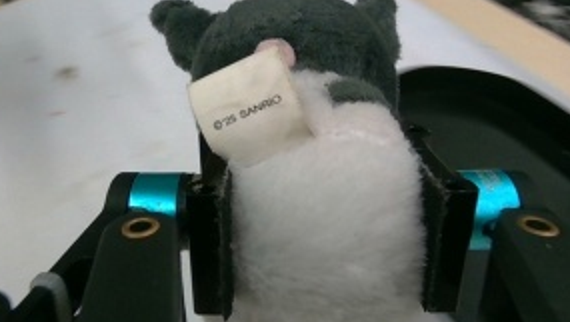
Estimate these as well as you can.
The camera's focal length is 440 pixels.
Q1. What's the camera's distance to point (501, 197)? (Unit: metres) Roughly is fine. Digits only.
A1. 0.08

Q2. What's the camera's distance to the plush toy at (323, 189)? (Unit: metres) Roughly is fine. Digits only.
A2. 0.08

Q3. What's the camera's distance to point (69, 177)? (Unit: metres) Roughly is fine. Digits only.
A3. 0.34

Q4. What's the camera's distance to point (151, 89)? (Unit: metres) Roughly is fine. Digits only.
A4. 0.39

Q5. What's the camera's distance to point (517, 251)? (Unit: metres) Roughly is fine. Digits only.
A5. 0.07

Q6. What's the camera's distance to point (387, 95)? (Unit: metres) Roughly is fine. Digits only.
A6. 0.10

